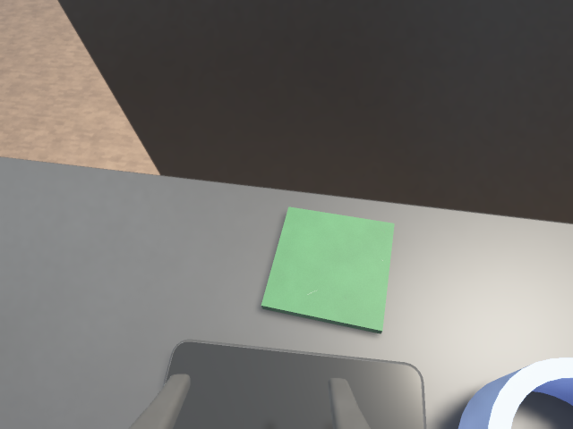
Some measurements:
**How far above or below the gripper's pointing line does the phone sit in the in-hand camera?**
7.1 centimetres down

**Right or left: which way to slide the gripper toward the tile?**
Right

**Tell me the along-axis distance from the gripper's tips to the phone.**
9.5 centimetres

**Required end-effector translation to the surface at (451, 227)?**
12.7 centimetres to the right, 0.9 centimetres up and 17.2 centimetres forward

**Are the gripper fingertips closer than 30 centimetres to the surface at (285, 288)? Answer yes or no.**
Yes

**Estimate how much forward motion is left before the fingertips draw even with the tile.**
14.7 centimetres

